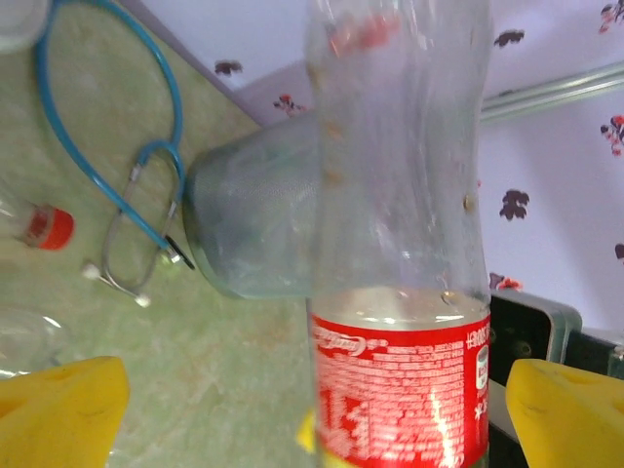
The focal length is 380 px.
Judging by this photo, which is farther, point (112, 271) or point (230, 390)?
point (230, 390)

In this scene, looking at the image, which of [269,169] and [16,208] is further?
[269,169]

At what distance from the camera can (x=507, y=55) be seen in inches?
23.13

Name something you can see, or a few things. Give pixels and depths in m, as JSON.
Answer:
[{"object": "stethoscope", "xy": [179, 107], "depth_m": 0.462}]

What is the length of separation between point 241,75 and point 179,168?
0.701 feet

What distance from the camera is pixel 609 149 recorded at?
0.633m

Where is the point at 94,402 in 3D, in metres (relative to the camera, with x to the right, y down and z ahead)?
(-0.047, 0.036, 0.081)

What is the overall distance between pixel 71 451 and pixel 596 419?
3.78 inches

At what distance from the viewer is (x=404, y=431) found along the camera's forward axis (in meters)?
0.110

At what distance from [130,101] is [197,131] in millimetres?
109

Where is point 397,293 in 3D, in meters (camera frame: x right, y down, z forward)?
(0.026, 0.018, 0.116)

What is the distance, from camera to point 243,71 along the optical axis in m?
0.568

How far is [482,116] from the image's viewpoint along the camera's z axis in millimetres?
711

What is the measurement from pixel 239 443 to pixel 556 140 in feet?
2.286

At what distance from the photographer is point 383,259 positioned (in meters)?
0.121

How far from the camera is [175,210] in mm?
431

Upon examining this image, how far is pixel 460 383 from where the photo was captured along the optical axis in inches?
4.42

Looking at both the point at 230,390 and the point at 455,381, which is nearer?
the point at 455,381
